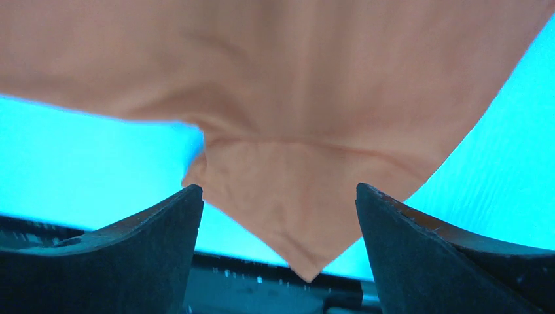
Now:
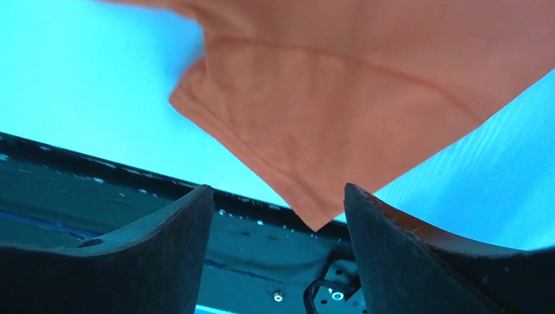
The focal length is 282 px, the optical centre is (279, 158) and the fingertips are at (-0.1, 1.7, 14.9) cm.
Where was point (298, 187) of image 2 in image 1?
[289, 244]
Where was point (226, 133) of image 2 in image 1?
[228, 205]
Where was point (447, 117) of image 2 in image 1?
[397, 178]
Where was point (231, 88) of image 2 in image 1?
[227, 172]
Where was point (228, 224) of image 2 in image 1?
[233, 283]
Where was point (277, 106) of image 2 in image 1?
[264, 182]
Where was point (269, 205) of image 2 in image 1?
[267, 264]
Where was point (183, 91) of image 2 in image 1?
[191, 177]
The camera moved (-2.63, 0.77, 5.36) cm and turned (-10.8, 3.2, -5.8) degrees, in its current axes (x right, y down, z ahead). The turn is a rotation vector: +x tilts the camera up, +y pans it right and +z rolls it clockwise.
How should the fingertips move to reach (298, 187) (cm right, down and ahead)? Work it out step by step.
In image 1: (289, 244)
Lens distortion: small
Corrected for the turn = (289, 244) rotated by (10.8, -3.2, 5.8) degrees = (267, 188)
Disparity in x = 267 - 298 = -31 px
Pixels from centre = 267 - 279 = -12 px
Depth = (focal length * move right - pixels from centre * move ahead) / disparity = (282 * (-2.63) - (-12) * 5.36) / (-31) = (-741.66 - (-64.32)) / (-31) = -677.34 / (-31) = 21.8 cm
Right of the camera = (x - centre x) * depth / focal length = (298 - 279) * 21.8 / 282 = 1.5 cm
Down from the camera = (y - centre y) * depth / focal length = (187 - 158) * 21.8 / 282 = 2.2 cm
From the fingertips = (right, down, depth) - fingertips = (1.5, 2.2, 21.8) - (-0.1, 1.7, 14.9) = (1.6, 0.5, 6.9) cm
Between the fingers? no
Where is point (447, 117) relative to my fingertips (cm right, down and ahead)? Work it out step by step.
In image 1: (397, 178)
Lens distortion: small
Corrected for the turn = (397, 178) rotated by (10.8, -3.2, 5.8) degrees = (379, 136)
Disparity in x = 379 - 447 = -68 px
Pixels from centre = 379 - 279 = 100 px
Depth = (focal length * move right - pixels from centre * move ahead) / disparity = (282 * (-2.63) - 100 * 5.36) / (-68) = (-741.66 - 536) / (-68) = -1277.66 / (-68) = 18.8 cm
Right of the camera = (x - centre x) * depth / focal length = (447 - 279) * 18.8 / 282 = 11.2 cm
Down from the camera = (y - centre y) * depth / focal length = (117 - 158) * 18.8 / 282 = -2.7 cm
From the fingertips = (right, down, depth) - fingertips = (11.2, -2.7, 18.8) - (-0.1, 1.7, 14.9) = (11.3, -4.4, 3.9) cm
Between the fingers? no
